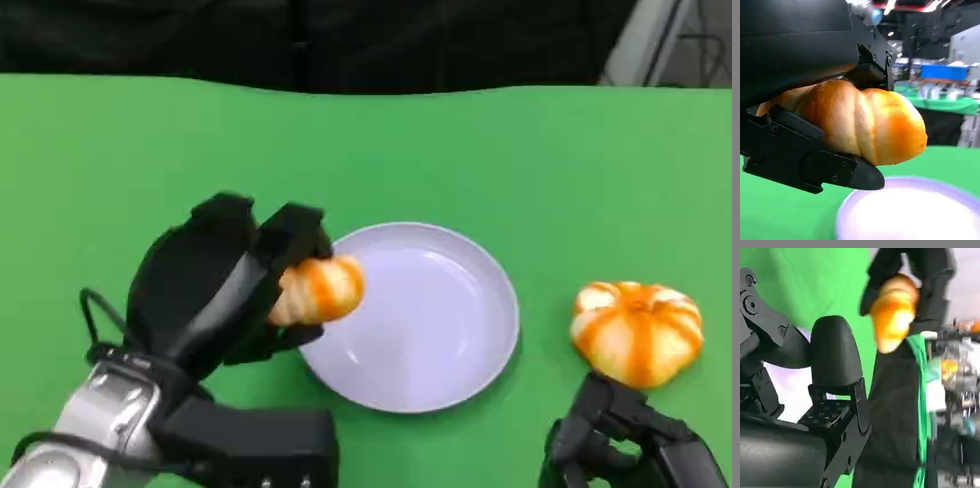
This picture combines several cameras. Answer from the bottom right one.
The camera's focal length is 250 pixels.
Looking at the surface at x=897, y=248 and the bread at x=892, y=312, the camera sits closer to the bread at x=892, y=312.
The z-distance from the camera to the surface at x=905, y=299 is 22.2 centimetres.
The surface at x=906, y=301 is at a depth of 22.2 centimetres.
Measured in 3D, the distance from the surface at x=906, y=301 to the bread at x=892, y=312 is 1.7 centimetres.
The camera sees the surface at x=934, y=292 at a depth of 22.7 centimetres.
